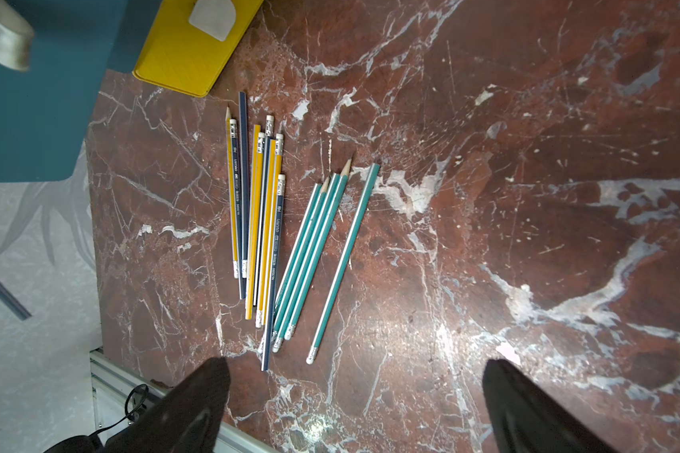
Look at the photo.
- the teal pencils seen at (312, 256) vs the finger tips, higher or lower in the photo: higher
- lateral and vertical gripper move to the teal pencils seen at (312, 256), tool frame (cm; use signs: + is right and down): (-4.1, 5.7)
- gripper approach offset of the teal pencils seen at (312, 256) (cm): 14.6
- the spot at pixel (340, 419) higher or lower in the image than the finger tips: lower
